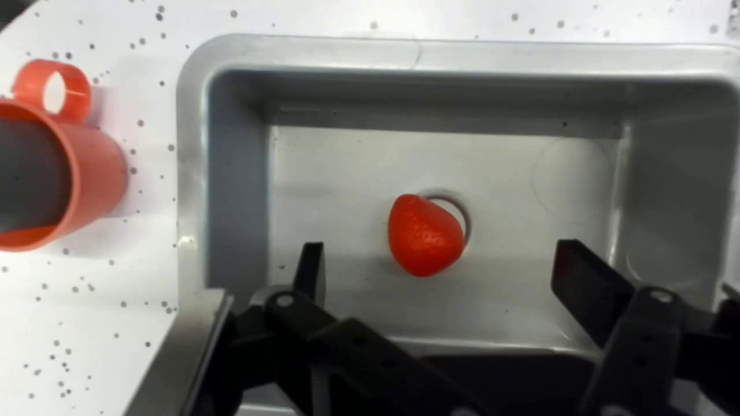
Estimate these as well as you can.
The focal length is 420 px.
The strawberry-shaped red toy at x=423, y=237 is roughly 4.5 centimetres across.
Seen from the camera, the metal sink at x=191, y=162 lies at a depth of 19.8 centimetres.
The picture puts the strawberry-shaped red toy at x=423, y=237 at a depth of 22.2 centimetres.
